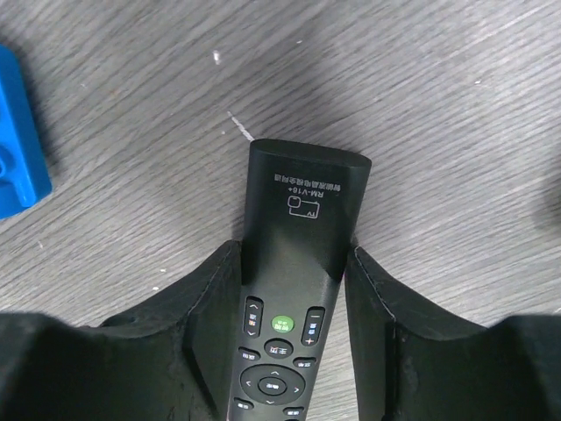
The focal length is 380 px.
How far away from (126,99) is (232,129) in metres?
0.037

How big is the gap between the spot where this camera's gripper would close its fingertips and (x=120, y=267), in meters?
0.078

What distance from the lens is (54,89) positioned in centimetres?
13.3

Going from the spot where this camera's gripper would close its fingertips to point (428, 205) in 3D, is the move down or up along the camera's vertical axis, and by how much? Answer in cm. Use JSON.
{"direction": "up", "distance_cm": 1.9}

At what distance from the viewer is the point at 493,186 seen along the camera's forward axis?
0.423ft

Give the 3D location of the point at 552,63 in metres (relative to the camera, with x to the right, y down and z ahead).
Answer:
(0.082, -0.044, 0.108)

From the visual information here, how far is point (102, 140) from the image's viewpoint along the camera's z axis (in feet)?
0.461

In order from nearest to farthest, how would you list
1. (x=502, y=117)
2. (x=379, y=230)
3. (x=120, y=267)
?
(x=502, y=117)
(x=379, y=230)
(x=120, y=267)

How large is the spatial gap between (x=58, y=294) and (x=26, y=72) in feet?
0.329

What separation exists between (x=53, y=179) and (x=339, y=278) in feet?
0.382

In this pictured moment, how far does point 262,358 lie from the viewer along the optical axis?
0.161 m

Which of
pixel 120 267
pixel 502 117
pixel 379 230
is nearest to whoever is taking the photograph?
pixel 502 117

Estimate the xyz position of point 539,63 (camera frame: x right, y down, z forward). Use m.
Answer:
(0.078, -0.044, 0.109)

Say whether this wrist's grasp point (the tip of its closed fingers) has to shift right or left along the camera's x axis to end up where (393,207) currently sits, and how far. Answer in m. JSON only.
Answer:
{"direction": "right", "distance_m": 0.036}

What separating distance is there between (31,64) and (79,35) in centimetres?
2.1

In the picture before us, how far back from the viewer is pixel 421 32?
110 millimetres

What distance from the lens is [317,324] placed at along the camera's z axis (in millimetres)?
150

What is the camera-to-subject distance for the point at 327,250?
0.133m

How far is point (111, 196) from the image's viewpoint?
151 mm

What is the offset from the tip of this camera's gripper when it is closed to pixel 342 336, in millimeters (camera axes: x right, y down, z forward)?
(23, 40, 23)

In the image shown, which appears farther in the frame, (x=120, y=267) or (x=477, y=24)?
(x=120, y=267)

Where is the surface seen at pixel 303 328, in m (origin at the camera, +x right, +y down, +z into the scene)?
(0.010, 0.047, 0.151)

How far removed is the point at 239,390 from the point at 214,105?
126mm

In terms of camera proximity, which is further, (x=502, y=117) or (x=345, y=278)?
(x=345, y=278)

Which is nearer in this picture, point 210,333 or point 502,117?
point 210,333

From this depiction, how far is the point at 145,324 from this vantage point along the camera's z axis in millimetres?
73

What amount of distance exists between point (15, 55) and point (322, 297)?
128mm
